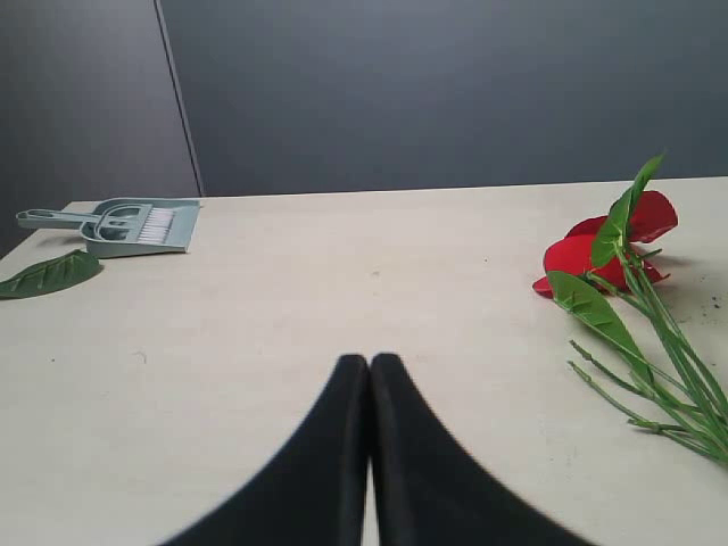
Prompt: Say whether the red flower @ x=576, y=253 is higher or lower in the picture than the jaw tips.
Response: higher

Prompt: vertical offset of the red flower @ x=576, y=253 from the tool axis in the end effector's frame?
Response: 95 mm down

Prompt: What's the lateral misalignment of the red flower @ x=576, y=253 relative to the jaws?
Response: 175 mm to the right

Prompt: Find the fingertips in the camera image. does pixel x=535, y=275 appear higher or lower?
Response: higher

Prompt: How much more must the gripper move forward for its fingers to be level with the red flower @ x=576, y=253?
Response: 332 mm

